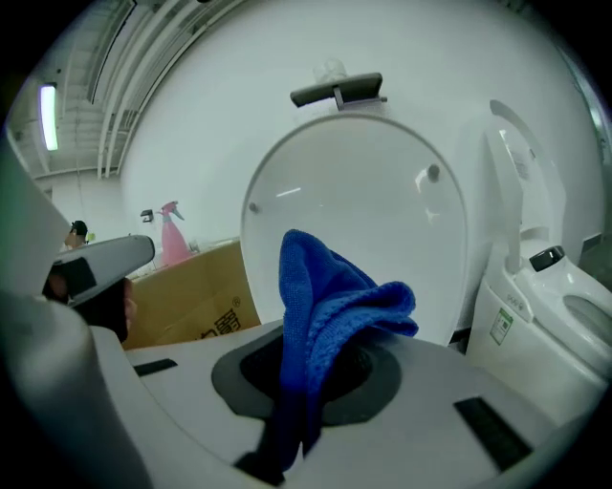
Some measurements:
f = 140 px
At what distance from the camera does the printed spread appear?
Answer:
I can't answer that: there isn't a printed spread in the photo.
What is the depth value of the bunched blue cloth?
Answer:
It's roughly 7.6 cm from the lens.
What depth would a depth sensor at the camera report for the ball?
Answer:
This photo doesn't show any ball.
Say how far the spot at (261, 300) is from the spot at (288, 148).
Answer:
Best guess: 27.8 cm.
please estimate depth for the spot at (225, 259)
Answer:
Depth: 42.3 cm.
